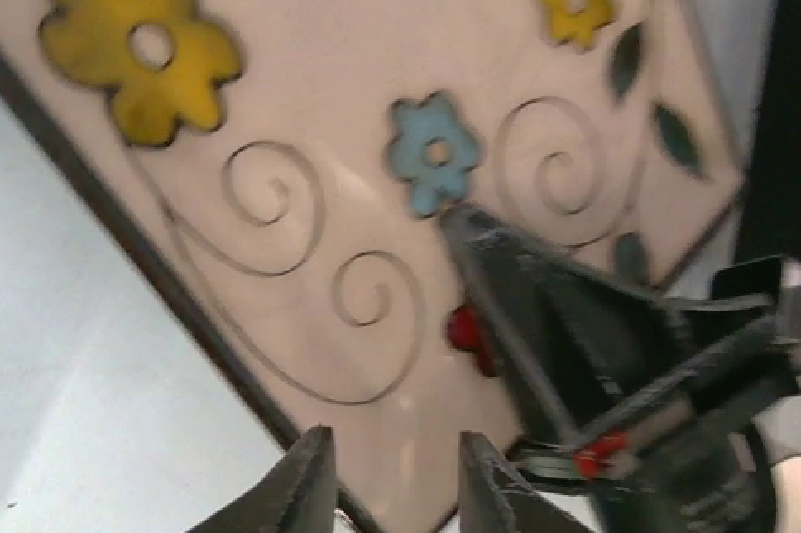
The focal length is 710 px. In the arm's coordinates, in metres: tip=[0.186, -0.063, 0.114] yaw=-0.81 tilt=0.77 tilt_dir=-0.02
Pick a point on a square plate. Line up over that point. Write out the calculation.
Square plate: at (268, 103)
Going straight down, the gripper lands at: (276, 361)
Gap right in the image ≈ 0.011 m
Gap up in the image ≈ 0.065 m
Image right, in the arm's axes = (cos(yaw), sin(yaw)) = (cos(-0.81), sin(-0.81)) = (0.689, -0.724)
Image up, in the arm's axes = (-sin(yaw), cos(yaw)) = (0.724, 0.689)
Move = gap right × image right + gap up × image up = 0.011 × (0.689, -0.724) + 0.065 × (0.724, 0.689) = (0.055, 0.037) m
New position = tip + move = (0.186, -0.063) + (0.055, 0.037) = (0.241, -0.026) m
Length of the move = √(0.055² + 0.037²) = 0.066 m
Lined up already (within 0.02 m)? 0.066 ≥ 0.02, so no
